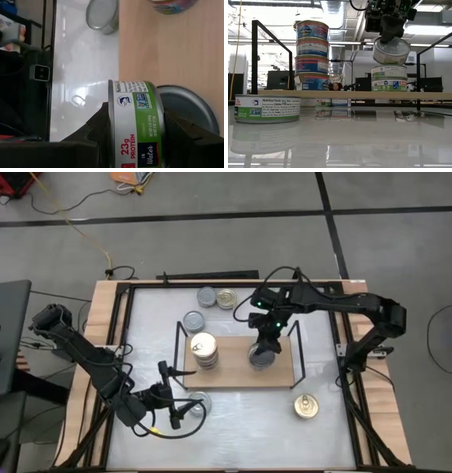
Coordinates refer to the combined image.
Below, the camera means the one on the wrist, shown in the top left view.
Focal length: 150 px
Q: Does the point at (58, 68) or the point at (149, 30) sit farther from the camera?
A: The point at (58, 68)
Q: Camera-to-point at (96, 11) range? No need to be exact. Spell it out.
A: Three hundred twenty-eight millimetres
Q: How far does the point at (161, 116) lie from the point of view of this shot? No need to be exact. Spell it out.
A: Eighty-four millimetres
Q: What's the range from the camera to the point at (118, 84)? No need to be exact. Spell it out.
A: Ninety-nine millimetres
Q: How far is the point at (76, 112) from where the picture was taken? No need to be exact. Spell it out.
A: Three hundred eighty-three millimetres
Q: What's the distance from my viewpoint to the point at (56, 140)? No need to be exact. Spell it out.
A: Four hundred twenty-three millimetres
